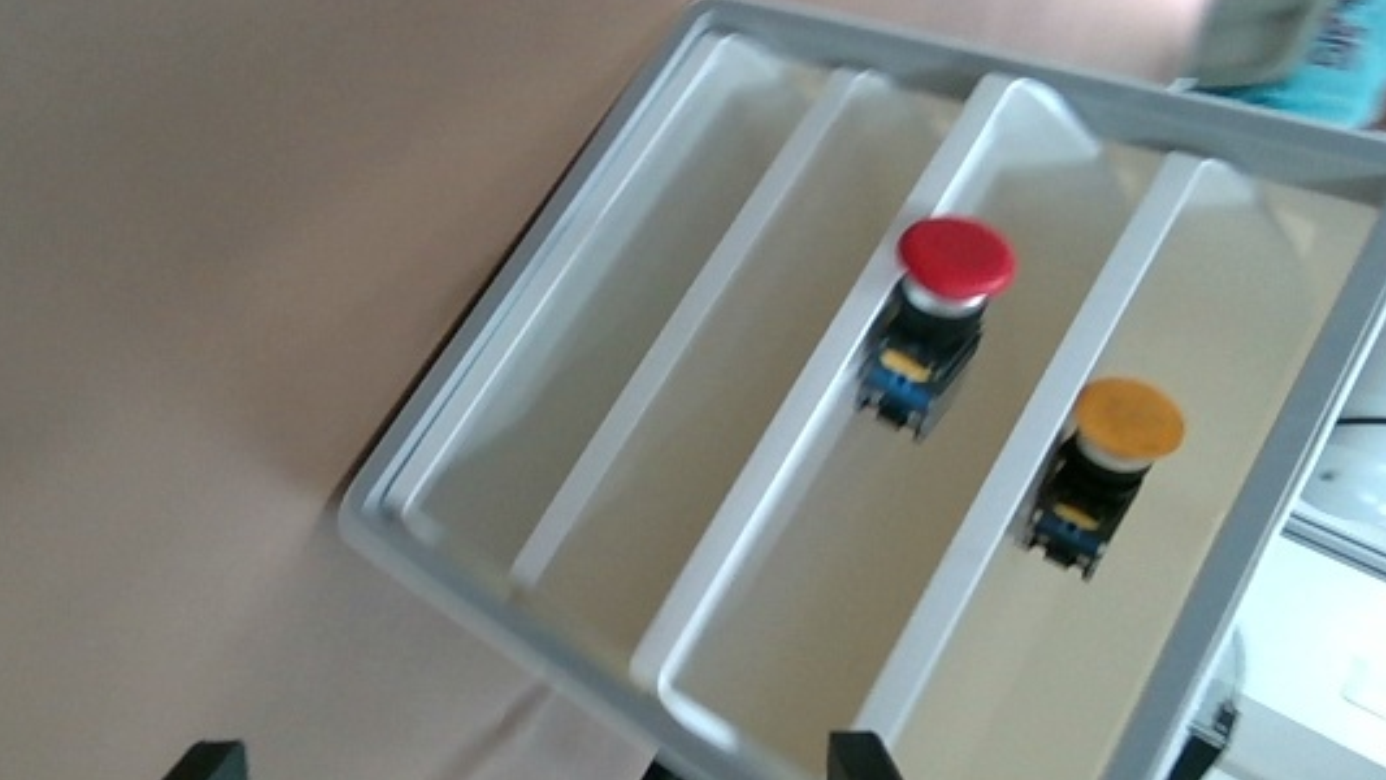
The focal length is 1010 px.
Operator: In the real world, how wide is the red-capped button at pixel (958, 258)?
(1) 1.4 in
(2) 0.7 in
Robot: (1) 1.4 in
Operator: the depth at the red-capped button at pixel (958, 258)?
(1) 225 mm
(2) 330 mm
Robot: (2) 330 mm
